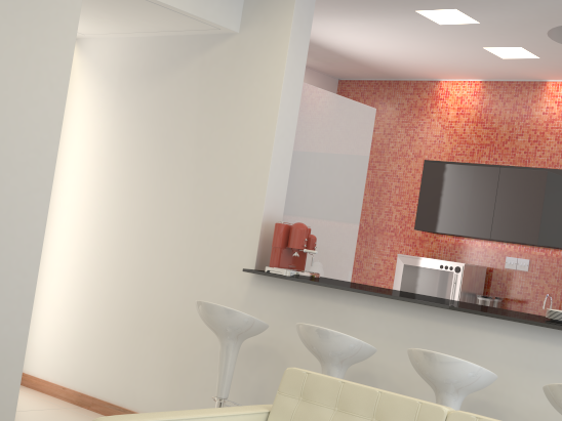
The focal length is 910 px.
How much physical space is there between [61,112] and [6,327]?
125 centimetres

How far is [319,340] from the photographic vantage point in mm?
4694

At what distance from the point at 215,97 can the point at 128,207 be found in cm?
110

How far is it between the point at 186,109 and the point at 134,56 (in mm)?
753

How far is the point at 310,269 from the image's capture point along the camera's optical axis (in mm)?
6495

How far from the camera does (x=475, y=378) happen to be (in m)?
4.19

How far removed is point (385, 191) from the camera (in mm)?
9047

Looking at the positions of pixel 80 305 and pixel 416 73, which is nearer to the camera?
pixel 80 305

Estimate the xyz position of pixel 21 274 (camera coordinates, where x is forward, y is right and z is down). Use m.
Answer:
(5.25, -1.45, 0.36)

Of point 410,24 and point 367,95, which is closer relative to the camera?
point 410,24

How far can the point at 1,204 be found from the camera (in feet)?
16.8

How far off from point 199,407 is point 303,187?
5.37 ft

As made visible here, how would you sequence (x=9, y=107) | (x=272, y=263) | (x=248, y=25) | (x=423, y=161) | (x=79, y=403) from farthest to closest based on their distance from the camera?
(x=423, y=161) > (x=79, y=403) > (x=248, y=25) > (x=272, y=263) > (x=9, y=107)

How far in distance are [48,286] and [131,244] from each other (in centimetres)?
100

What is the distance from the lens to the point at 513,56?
24.2 feet

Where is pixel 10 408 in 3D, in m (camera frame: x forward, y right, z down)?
(5.28, -1.51, 1.12)

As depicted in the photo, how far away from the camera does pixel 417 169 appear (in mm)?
8812

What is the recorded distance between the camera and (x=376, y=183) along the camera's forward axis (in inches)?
359

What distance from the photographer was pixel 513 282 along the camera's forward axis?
314 inches

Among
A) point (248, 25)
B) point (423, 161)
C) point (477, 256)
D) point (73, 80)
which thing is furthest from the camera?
point (423, 161)

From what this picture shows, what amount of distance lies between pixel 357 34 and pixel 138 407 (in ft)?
11.2

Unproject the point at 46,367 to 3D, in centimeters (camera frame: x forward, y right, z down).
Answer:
(714, -178, 120)

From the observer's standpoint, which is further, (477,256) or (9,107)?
(477,256)
